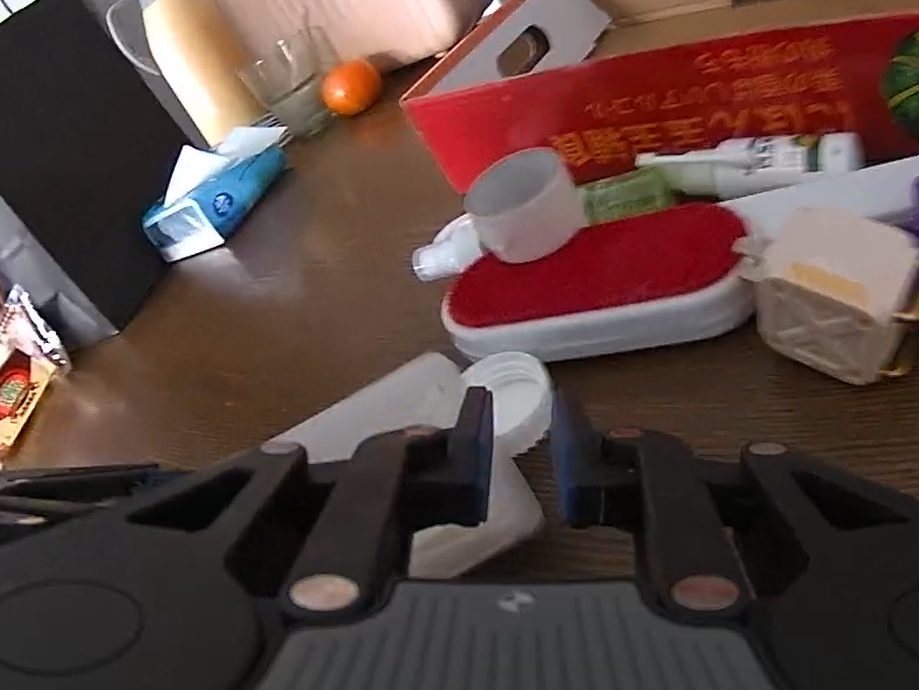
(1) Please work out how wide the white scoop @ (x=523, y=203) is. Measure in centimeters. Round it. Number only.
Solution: 4
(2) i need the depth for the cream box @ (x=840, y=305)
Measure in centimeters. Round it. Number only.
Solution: 16
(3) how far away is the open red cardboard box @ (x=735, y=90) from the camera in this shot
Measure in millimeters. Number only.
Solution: 262
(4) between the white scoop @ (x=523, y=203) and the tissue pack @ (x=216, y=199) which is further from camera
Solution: tissue pack
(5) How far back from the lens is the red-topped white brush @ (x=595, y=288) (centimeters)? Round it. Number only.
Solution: 24
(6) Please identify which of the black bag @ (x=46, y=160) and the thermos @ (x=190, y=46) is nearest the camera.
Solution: black bag
